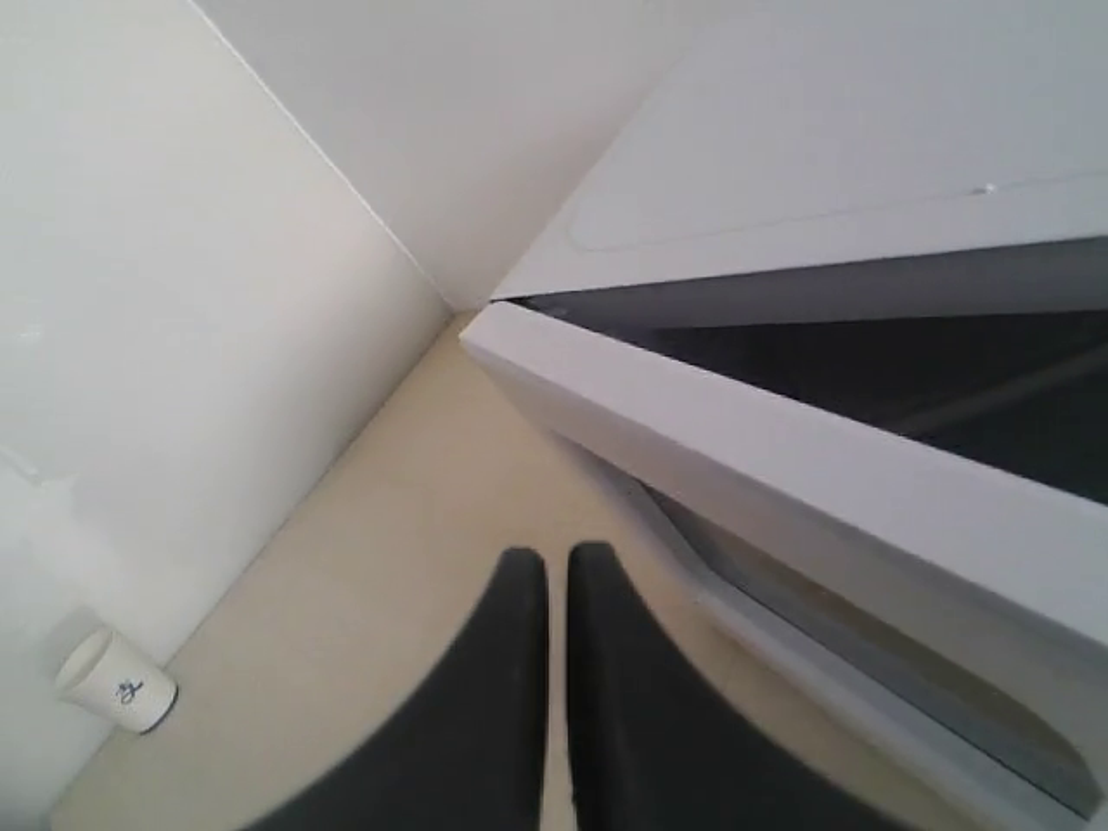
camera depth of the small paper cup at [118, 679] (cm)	77.0
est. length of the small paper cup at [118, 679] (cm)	10.3
